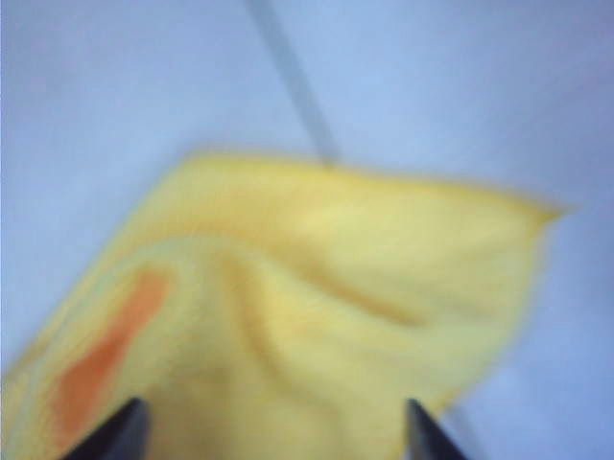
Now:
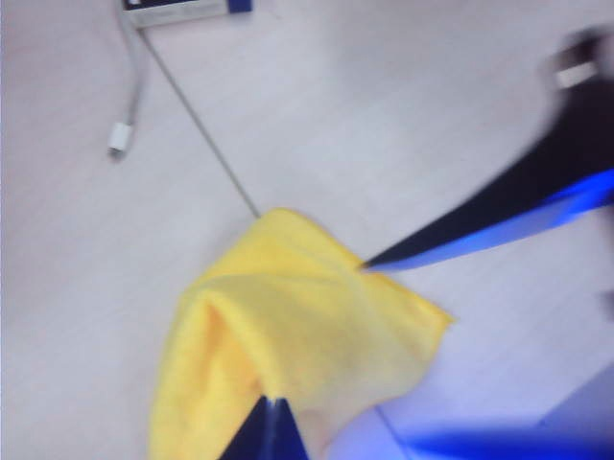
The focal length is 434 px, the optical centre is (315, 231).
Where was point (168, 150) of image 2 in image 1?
out of view
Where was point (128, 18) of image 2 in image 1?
out of view
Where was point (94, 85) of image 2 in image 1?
out of view
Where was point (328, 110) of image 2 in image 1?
out of view
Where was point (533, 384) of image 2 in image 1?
out of view
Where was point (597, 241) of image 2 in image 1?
out of view
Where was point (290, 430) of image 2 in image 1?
on the gripper
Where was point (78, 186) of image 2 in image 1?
out of view
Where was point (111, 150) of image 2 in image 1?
out of view
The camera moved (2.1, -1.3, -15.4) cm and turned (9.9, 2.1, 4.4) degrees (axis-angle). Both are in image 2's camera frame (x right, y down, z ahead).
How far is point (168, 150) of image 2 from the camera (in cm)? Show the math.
In image 1: out of view, so can't triangulate
Depth: about 33.1 cm
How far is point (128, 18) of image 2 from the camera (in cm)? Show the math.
In image 1: out of view, so can't triangulate
Depth: about 34.5 cm
